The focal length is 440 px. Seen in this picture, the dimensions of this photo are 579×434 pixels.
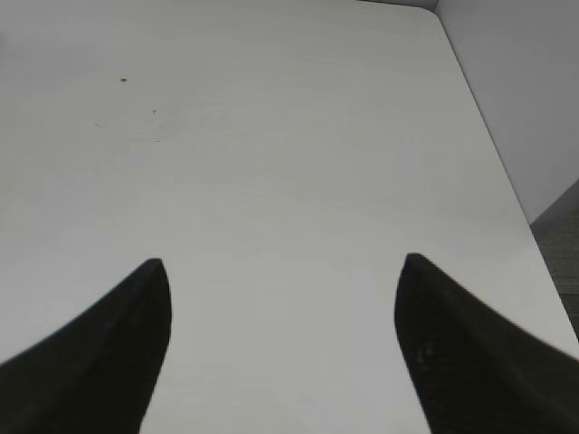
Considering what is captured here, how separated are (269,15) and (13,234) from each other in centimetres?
39.2

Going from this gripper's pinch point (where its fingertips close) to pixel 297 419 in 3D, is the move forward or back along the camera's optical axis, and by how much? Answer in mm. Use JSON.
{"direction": "forward", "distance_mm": 175}

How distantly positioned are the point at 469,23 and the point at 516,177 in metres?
0.22

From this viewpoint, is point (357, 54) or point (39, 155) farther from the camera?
point (357, 54)

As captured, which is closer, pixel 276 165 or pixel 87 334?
pixel 87 334

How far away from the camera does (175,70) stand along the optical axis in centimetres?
48.3

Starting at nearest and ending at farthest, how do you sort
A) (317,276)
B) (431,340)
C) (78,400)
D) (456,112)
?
(78,400) < (431,340) < (317,276) < (456,112)

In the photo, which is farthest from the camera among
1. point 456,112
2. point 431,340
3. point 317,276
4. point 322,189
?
point 456,112

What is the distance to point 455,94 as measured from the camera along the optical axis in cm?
52.6

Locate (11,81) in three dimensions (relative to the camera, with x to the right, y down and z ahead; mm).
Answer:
(-275, -117, 440)

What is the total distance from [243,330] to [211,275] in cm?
5.1

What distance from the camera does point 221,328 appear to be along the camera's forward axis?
0.32m

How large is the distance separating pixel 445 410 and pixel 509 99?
44.5 cm

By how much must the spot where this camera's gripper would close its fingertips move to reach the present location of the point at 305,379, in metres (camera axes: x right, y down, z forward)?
(0.011, 0.100, 0.191)

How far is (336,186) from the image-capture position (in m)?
0.42

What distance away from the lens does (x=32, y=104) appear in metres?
0.43

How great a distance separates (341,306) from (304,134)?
0.610 ft

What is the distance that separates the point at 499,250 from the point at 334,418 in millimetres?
214

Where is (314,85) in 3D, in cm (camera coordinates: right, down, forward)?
(2.6, -13.0, 50.1)

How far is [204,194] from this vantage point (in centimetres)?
39.2

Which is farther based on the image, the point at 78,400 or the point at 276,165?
the point at 276,165

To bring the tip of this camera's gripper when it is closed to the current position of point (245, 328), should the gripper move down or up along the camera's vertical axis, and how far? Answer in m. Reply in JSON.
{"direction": "down", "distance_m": 0.069}

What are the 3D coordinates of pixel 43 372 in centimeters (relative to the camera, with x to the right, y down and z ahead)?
(-3.8, 2.7, 6.9)

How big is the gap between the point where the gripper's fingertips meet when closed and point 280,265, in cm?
24.2

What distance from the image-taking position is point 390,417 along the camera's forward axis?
0.30 meters

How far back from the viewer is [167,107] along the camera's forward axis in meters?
0.45

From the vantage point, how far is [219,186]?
0.40 metres
